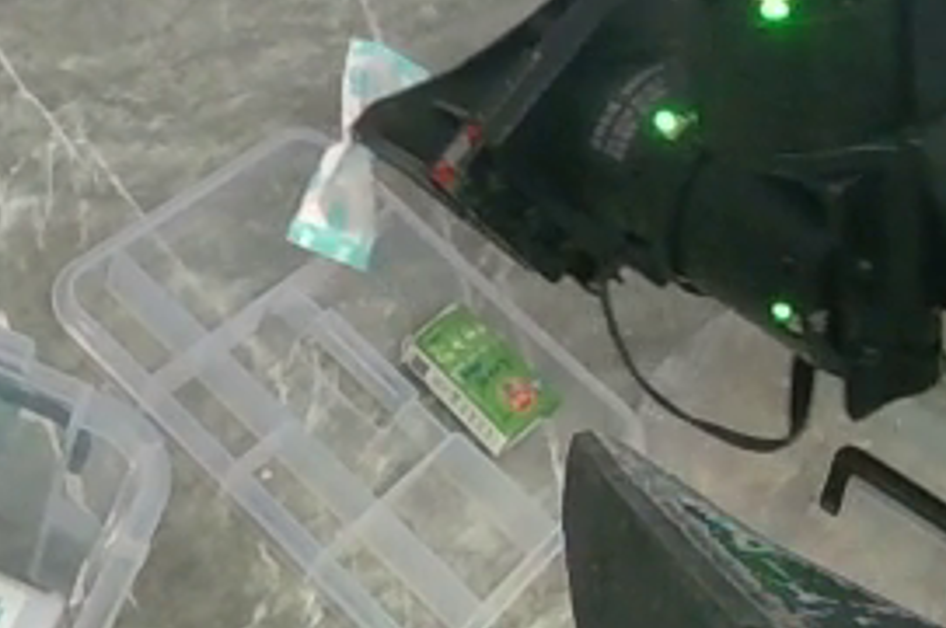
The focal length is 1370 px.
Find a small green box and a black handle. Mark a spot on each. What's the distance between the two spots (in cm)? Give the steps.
Small green box: at (459, 354), depth ≈ 57.5 cm
Black handle: at (853, 465), depth ≈ 58.0 cm
Gap across the image ≈ 17.6 cm
Depth gap = 58.0 - 57.5 = 0.5 cm
Total distance = sqrt(gap across the image^2 + depth gap^2) = sqrt(17.6^2 + 0.5^2) = 17.6 cm
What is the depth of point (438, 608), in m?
0.50
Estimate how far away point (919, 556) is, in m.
0.58
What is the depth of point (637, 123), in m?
0.37
